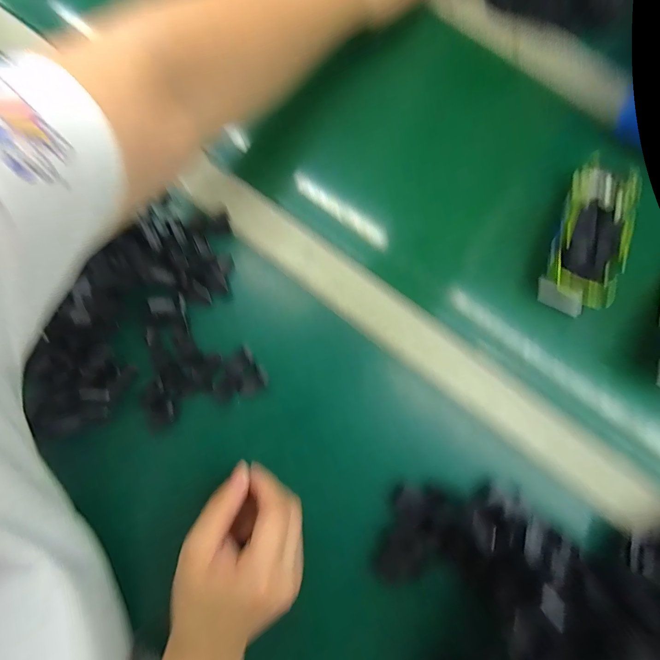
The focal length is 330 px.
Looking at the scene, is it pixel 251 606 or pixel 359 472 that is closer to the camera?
pixel 251 606

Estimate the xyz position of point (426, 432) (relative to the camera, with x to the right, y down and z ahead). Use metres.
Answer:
(0.141, 0.150, 0.483)

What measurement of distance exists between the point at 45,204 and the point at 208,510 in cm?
20.6

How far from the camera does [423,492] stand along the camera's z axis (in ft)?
0.926

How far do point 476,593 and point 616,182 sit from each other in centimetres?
37.1

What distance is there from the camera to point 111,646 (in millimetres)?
213

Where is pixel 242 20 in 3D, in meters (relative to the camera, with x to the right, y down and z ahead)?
(-0.062, -0.221, 0.236)

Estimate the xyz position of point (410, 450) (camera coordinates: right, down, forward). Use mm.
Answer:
(115, 173, 472)

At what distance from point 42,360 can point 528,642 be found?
1.270 feet

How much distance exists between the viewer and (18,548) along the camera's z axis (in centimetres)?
16.8

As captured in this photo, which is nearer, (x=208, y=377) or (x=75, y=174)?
(x=75, y=174)

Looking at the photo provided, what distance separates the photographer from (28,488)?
186mm

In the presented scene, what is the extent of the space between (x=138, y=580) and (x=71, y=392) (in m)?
0.159

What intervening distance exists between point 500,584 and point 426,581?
58 millimetres

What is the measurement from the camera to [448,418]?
486 mm

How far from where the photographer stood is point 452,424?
0.481 metres

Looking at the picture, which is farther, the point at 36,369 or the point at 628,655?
the point at 36,369

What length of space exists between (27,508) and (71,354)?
12.0 cm

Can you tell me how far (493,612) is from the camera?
0.223m

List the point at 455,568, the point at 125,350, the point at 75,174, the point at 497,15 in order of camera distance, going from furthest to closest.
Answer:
the point at 497,15 > the point at 125,350 > the point at 455,568 > the point at 75,174

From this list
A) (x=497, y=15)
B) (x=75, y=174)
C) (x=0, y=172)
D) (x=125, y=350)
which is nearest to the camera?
(x=0, y=172)

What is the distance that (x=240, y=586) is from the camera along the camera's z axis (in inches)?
7.75

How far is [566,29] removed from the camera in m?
0.341
